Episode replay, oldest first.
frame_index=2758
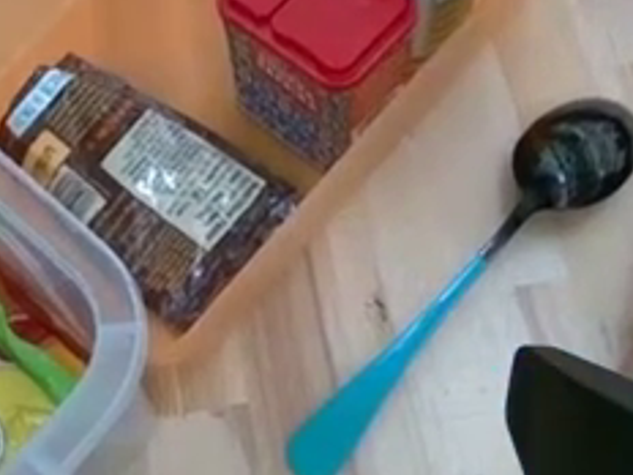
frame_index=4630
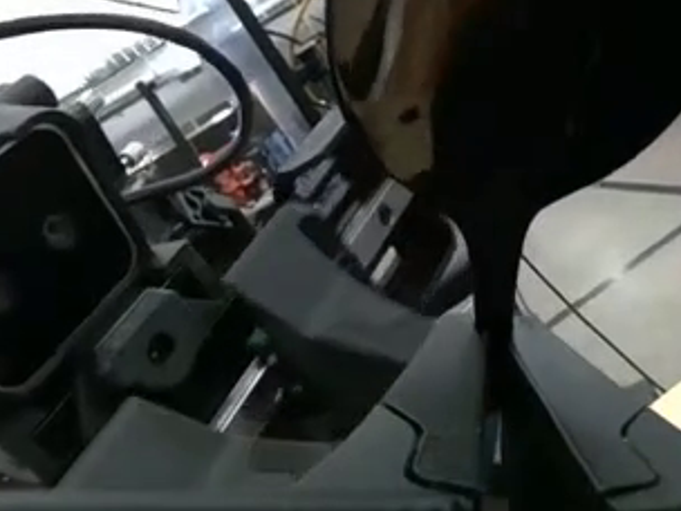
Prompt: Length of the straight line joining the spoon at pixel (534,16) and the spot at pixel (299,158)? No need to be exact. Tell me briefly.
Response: 12 centimeters

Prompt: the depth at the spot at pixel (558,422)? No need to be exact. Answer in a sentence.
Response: It's 7 centimeters away.

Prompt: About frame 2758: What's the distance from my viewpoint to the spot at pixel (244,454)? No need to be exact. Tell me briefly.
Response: 35 centimeters or so.

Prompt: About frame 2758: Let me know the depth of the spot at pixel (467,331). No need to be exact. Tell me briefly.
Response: Looks like 37 centimeters.

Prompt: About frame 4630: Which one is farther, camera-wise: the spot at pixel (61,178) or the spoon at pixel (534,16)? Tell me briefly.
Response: Probably the spot at pixel (61,178).

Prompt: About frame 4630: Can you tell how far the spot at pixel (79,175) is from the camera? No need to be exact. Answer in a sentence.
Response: The depth is 16 centimeters.

